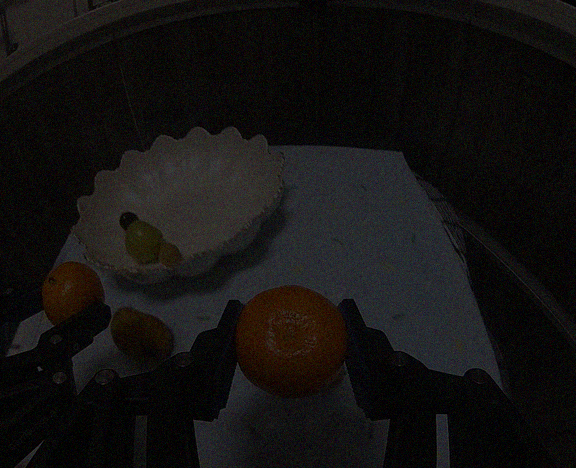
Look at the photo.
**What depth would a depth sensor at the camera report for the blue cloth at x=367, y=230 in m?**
0.329 metres

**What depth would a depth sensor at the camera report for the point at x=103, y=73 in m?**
0.369 metres

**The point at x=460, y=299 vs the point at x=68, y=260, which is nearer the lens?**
The point at x=460, y=299

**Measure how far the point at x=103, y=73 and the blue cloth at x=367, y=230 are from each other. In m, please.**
0.536 metres

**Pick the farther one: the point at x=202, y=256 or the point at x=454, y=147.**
The point at x=454, y=147

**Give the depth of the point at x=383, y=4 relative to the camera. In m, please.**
0.338 metres

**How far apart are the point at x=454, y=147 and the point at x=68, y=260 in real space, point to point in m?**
0.617 metres

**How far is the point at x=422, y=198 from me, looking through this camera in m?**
0.354 metres

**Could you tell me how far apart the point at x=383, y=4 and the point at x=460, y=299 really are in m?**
0.480 metres

